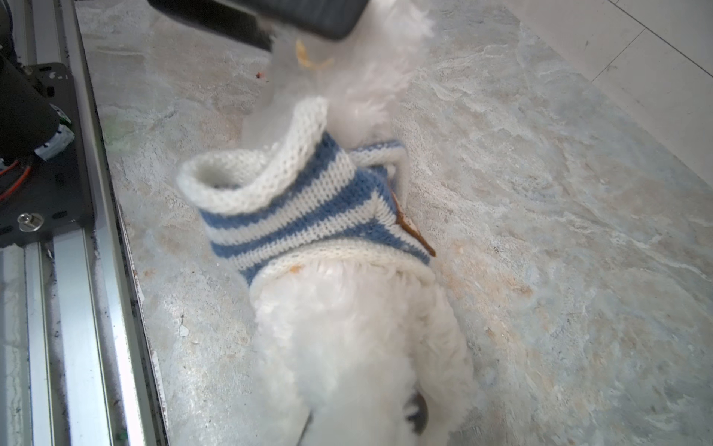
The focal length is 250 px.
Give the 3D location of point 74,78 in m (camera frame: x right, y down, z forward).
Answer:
(-0.314, -0.152, 0.278)

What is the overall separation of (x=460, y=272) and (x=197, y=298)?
0.796ft

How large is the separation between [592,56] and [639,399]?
0.523 metres

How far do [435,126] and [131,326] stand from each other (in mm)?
378

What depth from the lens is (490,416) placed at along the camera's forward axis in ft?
0.655

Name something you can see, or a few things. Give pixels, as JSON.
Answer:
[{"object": "sweater", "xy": [301, 208]}, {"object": "teddy bear", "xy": [360, 349]}]

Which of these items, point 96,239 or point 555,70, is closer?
point 96,239

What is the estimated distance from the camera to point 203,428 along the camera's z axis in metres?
0.162

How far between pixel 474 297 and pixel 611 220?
0.227 m

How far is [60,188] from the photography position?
0.684 feet

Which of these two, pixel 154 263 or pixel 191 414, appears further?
pixel 154 263

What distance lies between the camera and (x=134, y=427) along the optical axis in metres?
0.154

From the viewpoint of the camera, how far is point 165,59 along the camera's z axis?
0.319 metres

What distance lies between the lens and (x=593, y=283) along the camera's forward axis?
278 millimetres

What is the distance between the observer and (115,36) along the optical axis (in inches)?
12.70

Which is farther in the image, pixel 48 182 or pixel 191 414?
pixel 48 182

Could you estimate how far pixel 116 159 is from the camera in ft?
0.801

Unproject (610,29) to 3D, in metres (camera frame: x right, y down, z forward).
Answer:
(0.418, -0.298, 0.464)
